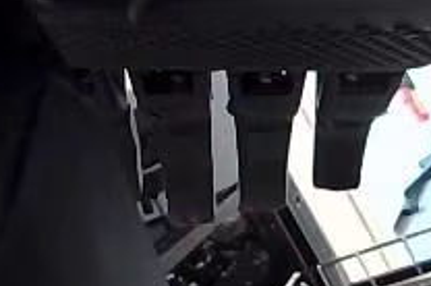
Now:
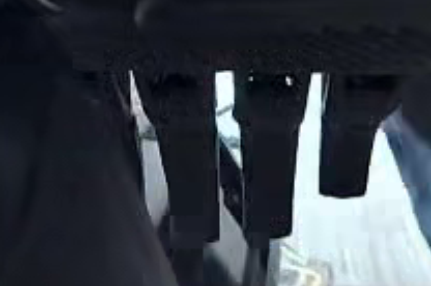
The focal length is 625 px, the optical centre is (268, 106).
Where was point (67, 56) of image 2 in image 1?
on the gripper
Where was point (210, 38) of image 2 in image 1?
on the gripper
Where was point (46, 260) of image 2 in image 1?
on the gripper
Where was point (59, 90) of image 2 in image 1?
on the gripper
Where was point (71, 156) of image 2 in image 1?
on the gripper
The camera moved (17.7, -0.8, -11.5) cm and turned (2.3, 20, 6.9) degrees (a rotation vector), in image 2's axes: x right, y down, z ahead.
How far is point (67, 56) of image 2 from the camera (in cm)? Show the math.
Match in image 1: it moves with the camera, so can't triangulate
Estimated depth ~ 6.6 cm
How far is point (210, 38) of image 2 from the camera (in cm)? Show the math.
Match in image 1: it moves with the camera, so can't triangulate
Estimated depth ~ 7.1 cm
